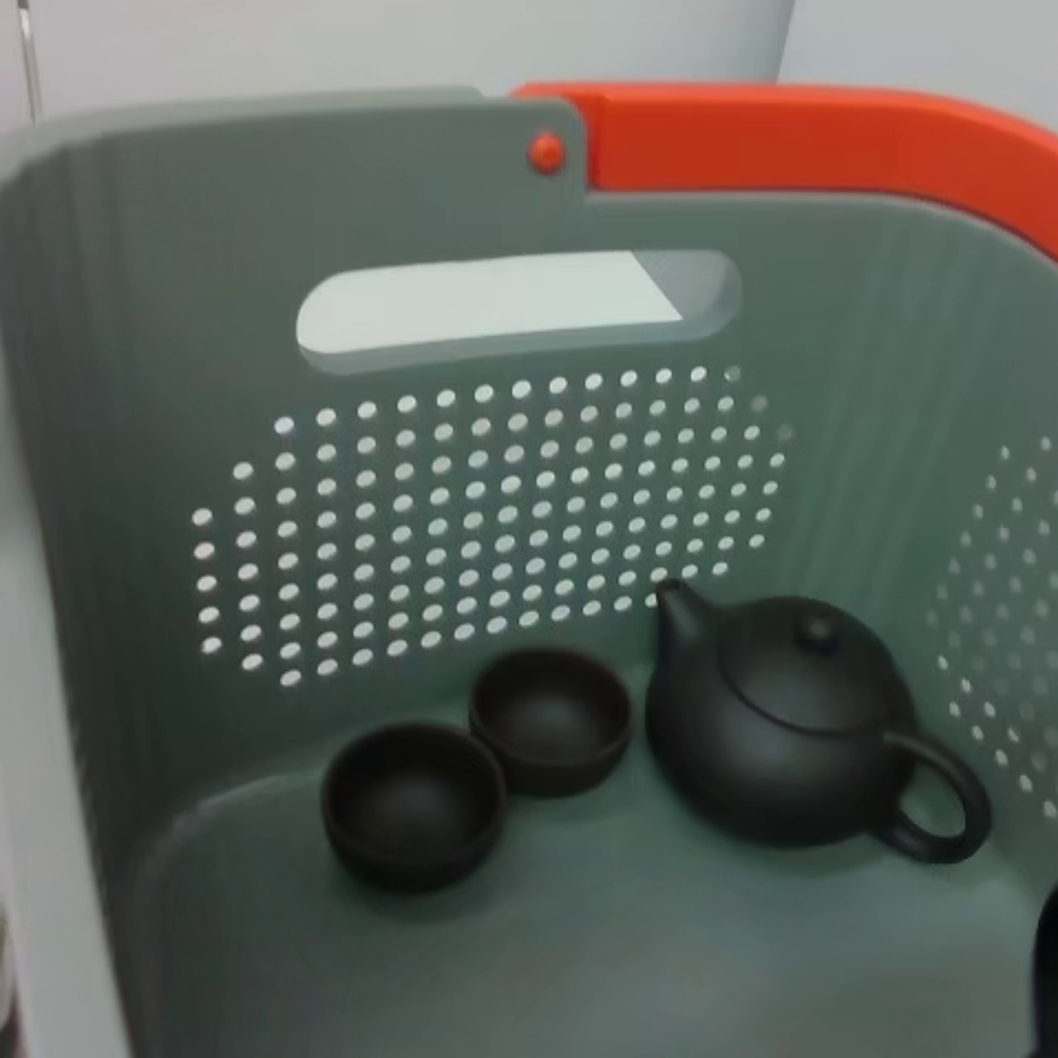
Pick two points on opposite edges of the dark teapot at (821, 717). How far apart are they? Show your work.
Actual size ~ 7.0 cm
Endpoints: (808, 843), (834, 608)
Size in pixels = sqrt((834 - 808)**2 + (843 - 608)**2) = 236 px
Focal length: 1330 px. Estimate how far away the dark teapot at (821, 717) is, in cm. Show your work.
Depth = focal length * actual size / size in pixels = 1330 * 7.0 / 236 = 39.4 cm
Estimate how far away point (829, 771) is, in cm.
37.3
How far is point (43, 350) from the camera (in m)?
0.251
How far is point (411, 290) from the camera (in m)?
0.612
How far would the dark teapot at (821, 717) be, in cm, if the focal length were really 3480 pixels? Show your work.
Depth = focal length * actual size / size in pixels = 3480 * 7.0 / 236 = 103.2 cm
